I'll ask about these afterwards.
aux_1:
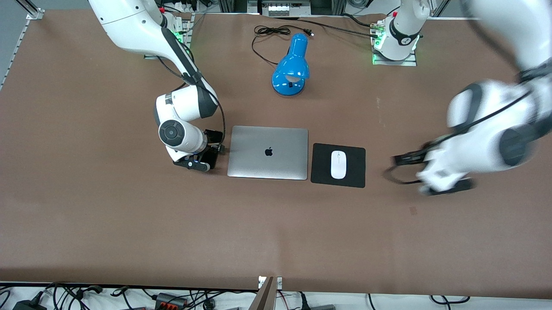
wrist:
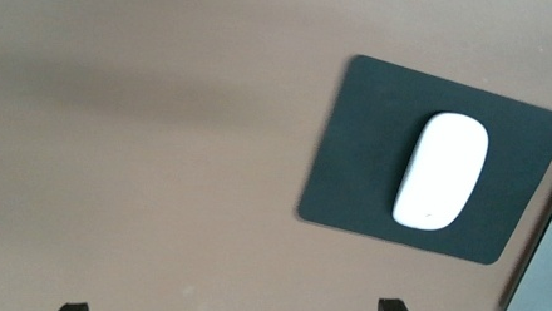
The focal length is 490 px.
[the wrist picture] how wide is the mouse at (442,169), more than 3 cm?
yes
